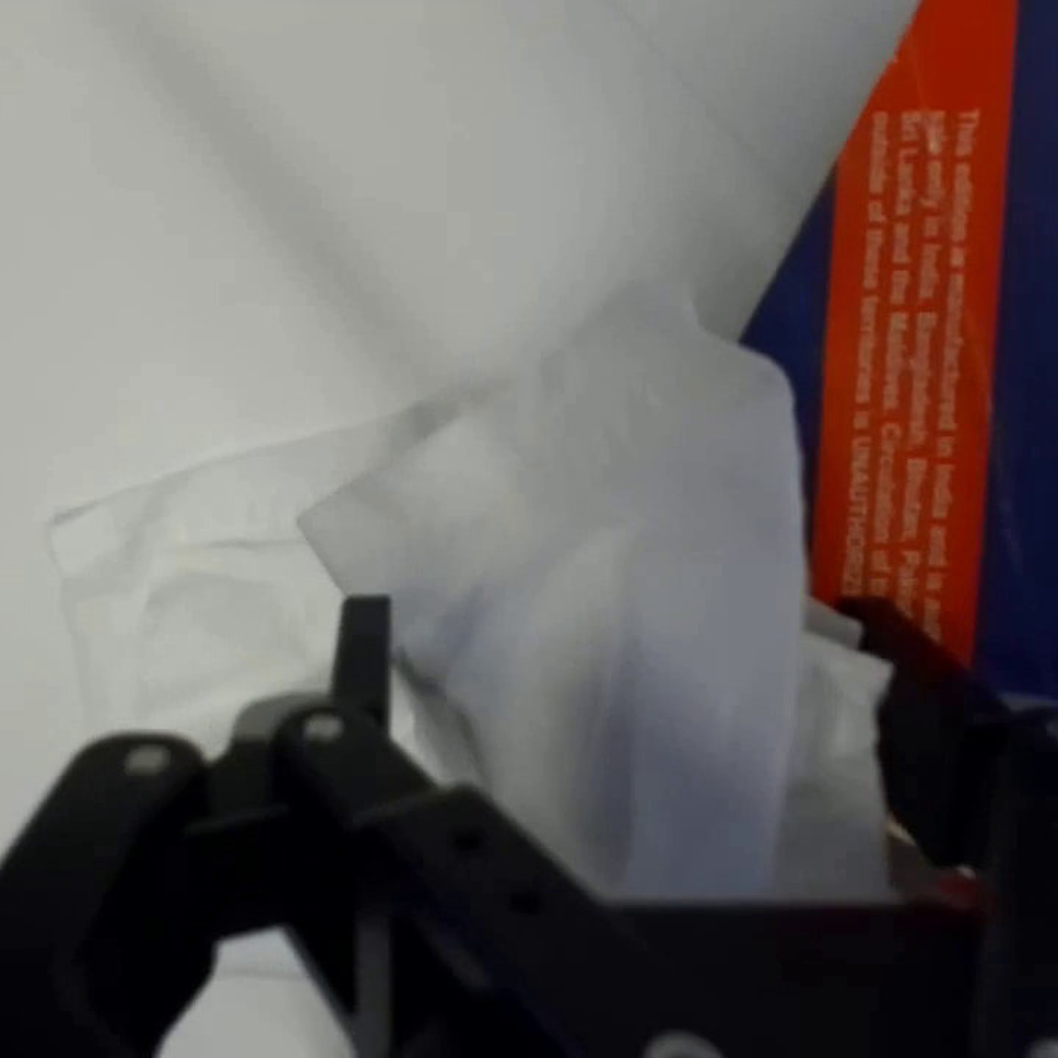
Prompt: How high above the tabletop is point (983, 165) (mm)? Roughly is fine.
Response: Its height is 44mm.

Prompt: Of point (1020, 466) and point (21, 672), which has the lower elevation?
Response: Point (21, 672) is lower.

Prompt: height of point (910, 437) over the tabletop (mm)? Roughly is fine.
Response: It's 45mm up.

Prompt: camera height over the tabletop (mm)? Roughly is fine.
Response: The camera is at 222mm.

